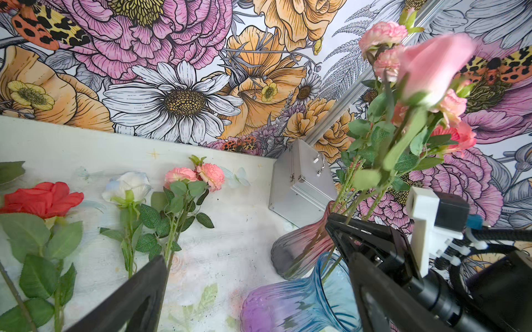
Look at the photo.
The TCP, moving up or down in the tool frame to center on the blue-and-purple vase seen at (287, 305), needs to go 242 mm down.
Straight-line range from the fingertips to the smoky pink vase seen at (302, 252): 401 mm.
The side-to-side move that centers the gripper on the blue-and-purple vase seen at (287, 305) is 44 mm right.
